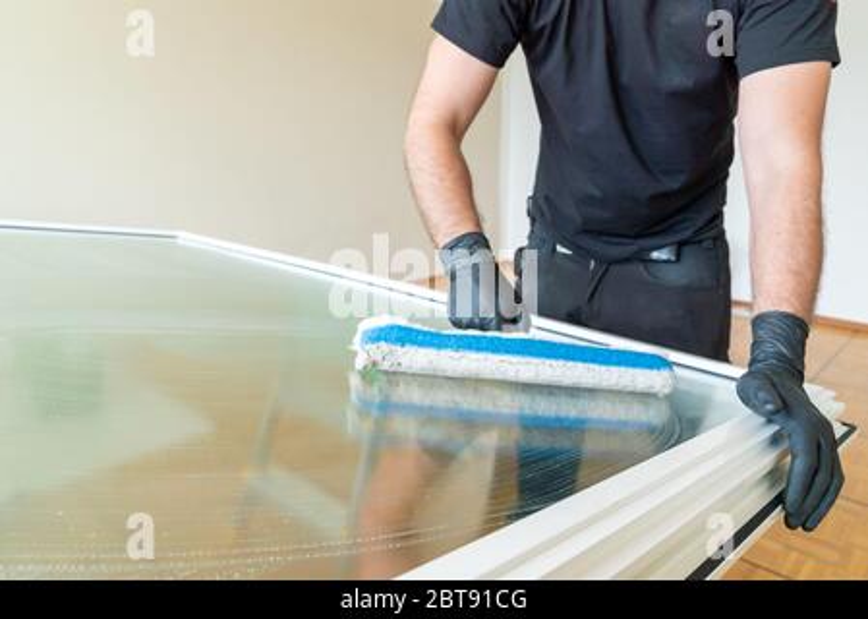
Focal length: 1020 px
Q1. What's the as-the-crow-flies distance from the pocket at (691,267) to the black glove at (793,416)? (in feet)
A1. The estimated distance from the black glove at (793,416) to the pocket at (691,267) is 2.3ft.

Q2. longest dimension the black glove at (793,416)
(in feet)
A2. End to end, the black glove at (793,416) spans about 0.7ft.

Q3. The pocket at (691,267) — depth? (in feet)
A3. The camera sees the pocket at (691,267) at a depth of 5.6ft.

